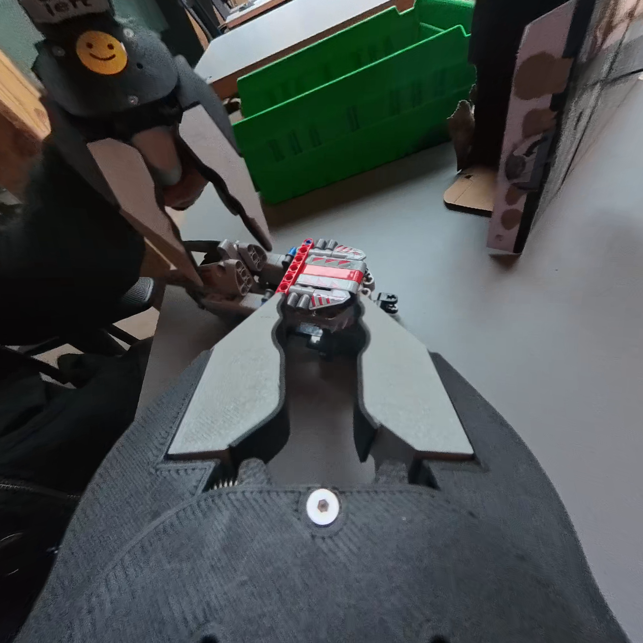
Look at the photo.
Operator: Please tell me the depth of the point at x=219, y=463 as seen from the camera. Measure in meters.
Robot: The point at x=219, y=463 sits about 0.062 m away.
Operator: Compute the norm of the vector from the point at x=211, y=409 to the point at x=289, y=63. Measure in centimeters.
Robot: Roughly 52.2 cm in a straight line.
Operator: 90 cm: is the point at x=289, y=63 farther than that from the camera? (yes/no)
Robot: No.
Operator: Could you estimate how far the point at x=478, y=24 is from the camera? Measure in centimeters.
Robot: Close to 20.0 cm.
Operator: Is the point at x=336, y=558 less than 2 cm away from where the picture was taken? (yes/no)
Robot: No.
